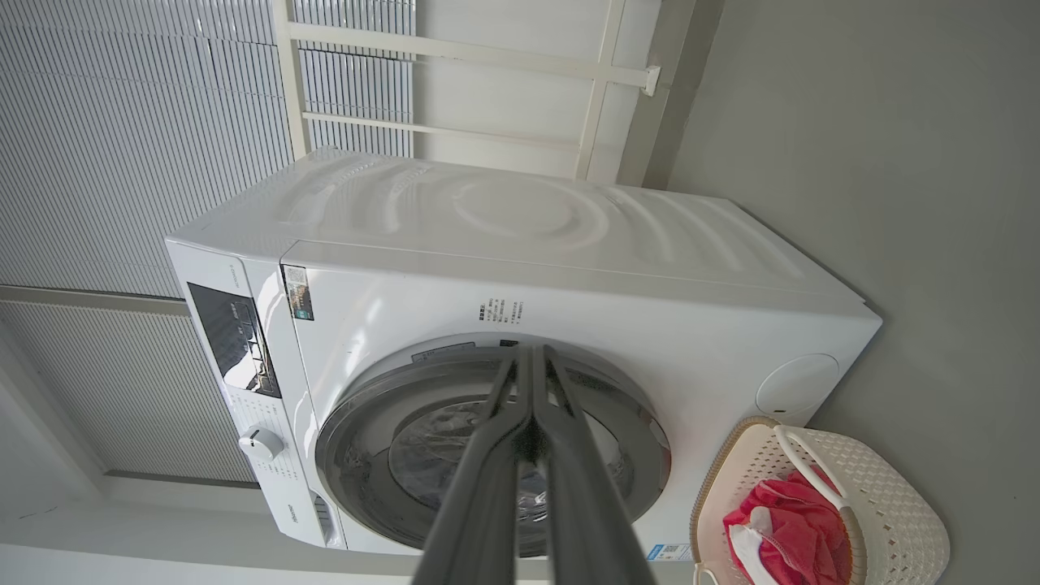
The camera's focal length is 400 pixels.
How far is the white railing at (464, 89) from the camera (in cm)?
105.7
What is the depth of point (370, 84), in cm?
112.0
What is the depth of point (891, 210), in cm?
45.1
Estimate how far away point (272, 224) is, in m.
0.458
